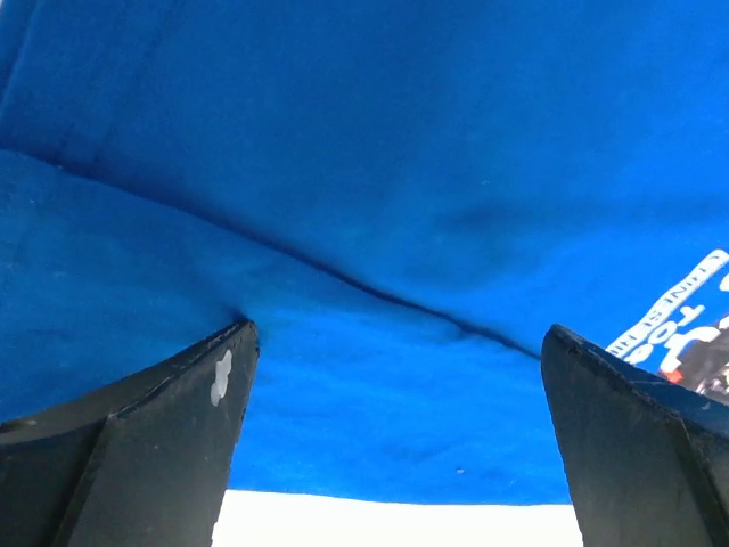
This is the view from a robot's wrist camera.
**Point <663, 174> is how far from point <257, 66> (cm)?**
13.0 centimeters.

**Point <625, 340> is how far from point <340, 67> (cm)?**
17.3 centimeters.

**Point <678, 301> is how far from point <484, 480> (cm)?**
13.4 centimeters.

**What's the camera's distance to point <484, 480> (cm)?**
26.0 centimeters.

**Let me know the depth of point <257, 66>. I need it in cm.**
10.6 centimeters.

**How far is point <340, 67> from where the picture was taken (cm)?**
11.0 centimeters.

